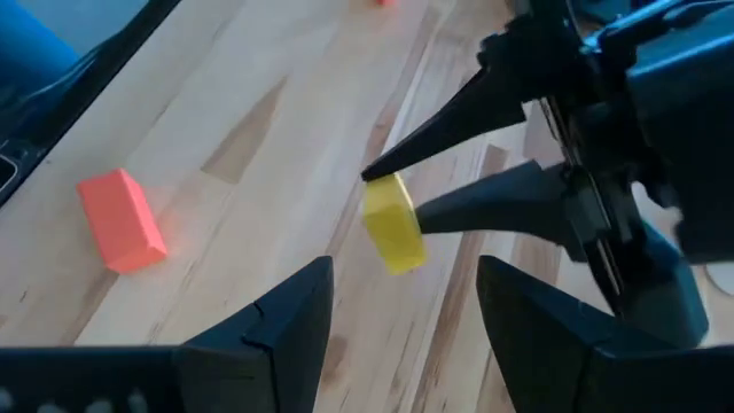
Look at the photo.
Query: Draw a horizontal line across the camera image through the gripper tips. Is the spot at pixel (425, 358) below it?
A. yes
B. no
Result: A
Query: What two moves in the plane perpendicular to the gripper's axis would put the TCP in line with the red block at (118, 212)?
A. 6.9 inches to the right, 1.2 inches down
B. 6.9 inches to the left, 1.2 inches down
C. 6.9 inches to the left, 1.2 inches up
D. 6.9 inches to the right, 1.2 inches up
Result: B
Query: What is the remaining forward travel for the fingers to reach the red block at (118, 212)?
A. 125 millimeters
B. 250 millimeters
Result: A
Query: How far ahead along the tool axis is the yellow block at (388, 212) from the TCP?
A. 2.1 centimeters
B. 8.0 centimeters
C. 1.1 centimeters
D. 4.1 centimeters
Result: D
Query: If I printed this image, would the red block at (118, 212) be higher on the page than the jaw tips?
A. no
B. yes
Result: B
